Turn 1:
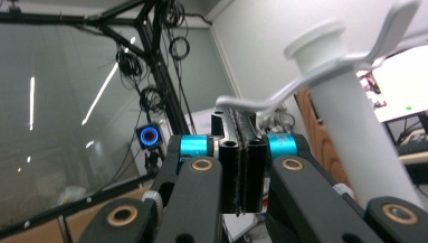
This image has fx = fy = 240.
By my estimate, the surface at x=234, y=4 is 11.6 feet from the camera.
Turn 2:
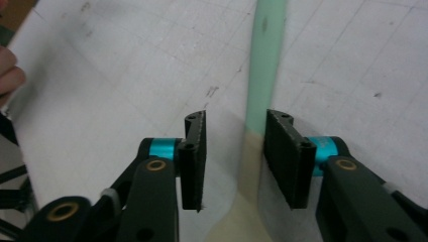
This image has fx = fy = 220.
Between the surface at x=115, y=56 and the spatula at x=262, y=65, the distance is 0.5 feet.
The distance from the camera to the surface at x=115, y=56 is 0.7 feet.
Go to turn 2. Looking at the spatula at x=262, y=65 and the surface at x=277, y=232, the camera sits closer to the surface at x=277, y=232.
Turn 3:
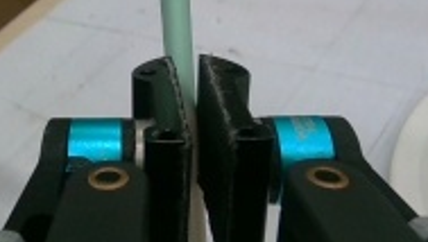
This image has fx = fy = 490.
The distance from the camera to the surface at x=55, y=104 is 1.5 feet.
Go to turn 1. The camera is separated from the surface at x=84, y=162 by 6.5 feet.
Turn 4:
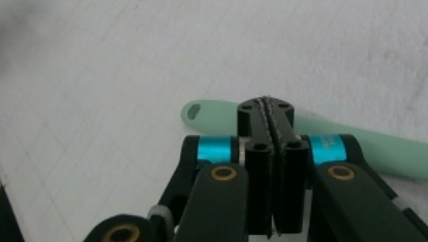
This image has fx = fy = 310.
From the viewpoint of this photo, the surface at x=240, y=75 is 0.4 feet away.
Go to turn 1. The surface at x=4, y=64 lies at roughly 6.0 feet from the camera.
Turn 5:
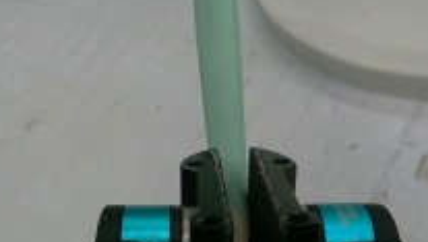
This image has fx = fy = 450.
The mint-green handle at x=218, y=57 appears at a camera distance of 0.4 feet.
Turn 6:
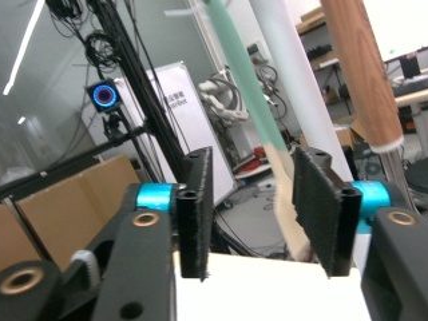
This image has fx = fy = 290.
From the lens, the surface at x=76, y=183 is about 6.5 feet away.
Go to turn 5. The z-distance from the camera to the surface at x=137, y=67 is 0.8 feet.
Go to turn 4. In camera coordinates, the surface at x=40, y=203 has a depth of 0.6 feet.
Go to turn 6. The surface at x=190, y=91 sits 8.5 feet from the camera.
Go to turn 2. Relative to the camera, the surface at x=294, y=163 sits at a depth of 0.2 feet.
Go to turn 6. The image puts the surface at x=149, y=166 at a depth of 5.0 feet.
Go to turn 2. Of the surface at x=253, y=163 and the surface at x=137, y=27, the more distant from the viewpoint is the surface at x=137, y=27.
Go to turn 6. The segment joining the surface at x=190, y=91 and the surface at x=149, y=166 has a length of 4.1 feet.
